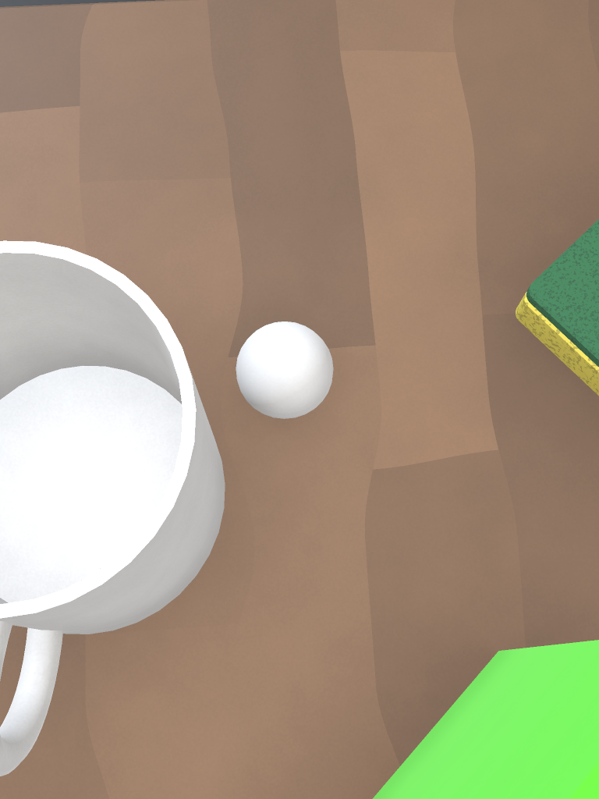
foreground pick, the ball seen at x=285, y=370 vs the point at x=187, y=474	the point at x=187, y=474
sensor-to-point at x=54, y=321 distance	29.8 cm
the point at x=494, y=701 camera range	26.4 cm
the point at x=54, y=321–the ball seen at x=285, y=370 distance	6.7 cm
distance camera to the point at x=456, y=280	35.2 cm
the point at x=265, y=286 camera distance	35.2 cm
the point at x=69, y=466 depth estimate	33.3 cm
camera depth of the point at x=446, y=90	37.0 cm
